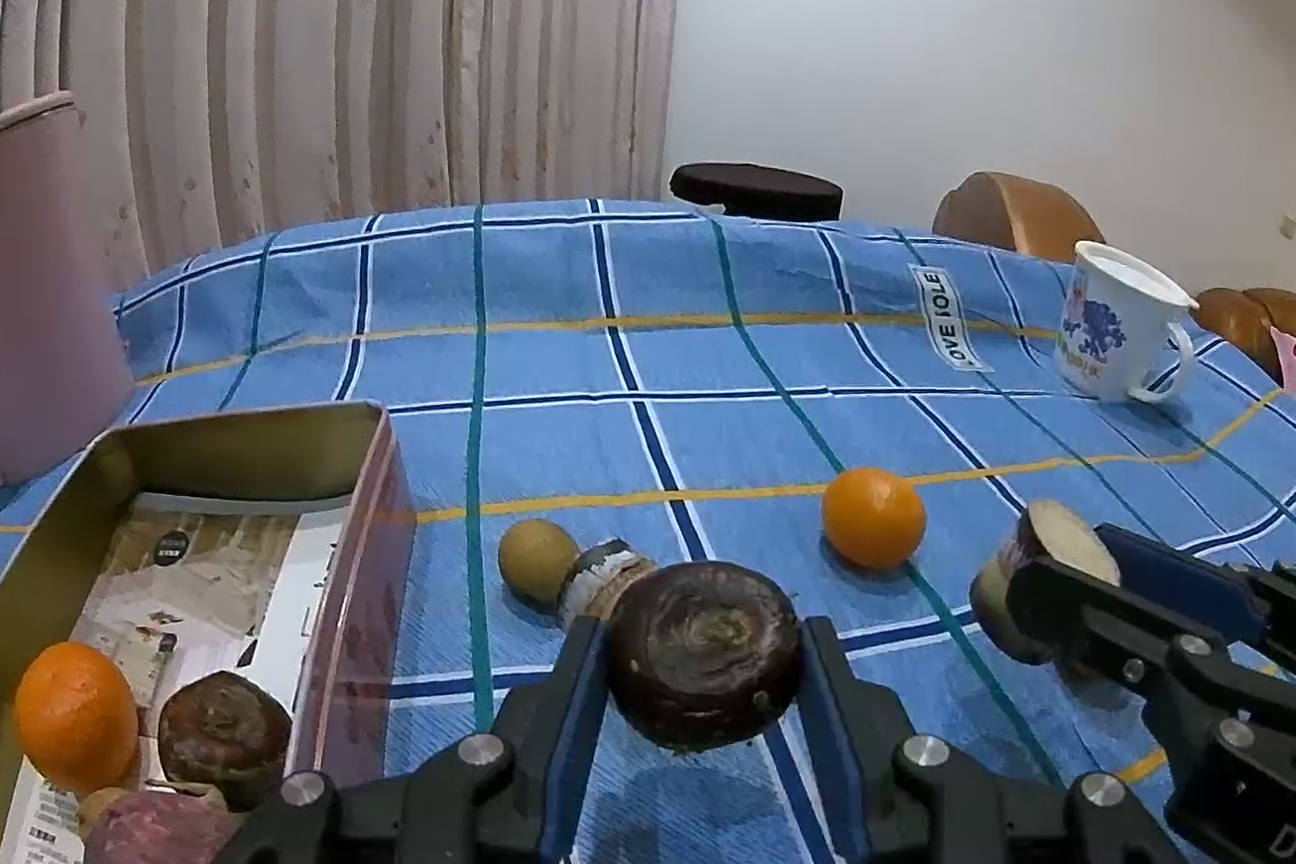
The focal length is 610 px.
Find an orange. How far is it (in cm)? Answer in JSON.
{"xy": [875, 516], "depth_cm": 20.4}
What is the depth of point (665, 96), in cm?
214.1
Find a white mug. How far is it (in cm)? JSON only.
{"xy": [1122, 306], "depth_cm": 32.7}
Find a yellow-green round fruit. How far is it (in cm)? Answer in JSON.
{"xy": [538, 553], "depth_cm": 18.2}
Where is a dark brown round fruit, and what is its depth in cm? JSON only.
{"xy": [703, 642], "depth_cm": 10.8}
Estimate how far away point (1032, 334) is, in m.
0.419
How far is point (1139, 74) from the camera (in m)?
1.568
